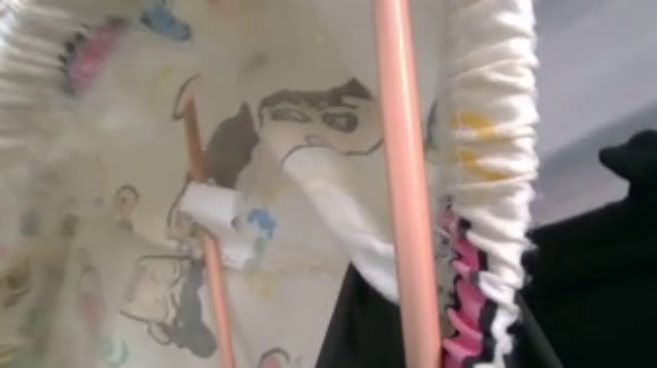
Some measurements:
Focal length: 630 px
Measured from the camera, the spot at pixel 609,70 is 4.6 feet away.
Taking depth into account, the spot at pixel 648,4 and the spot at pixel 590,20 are 0.5 feet apart.
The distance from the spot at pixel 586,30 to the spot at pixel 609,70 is 0.4 feet.
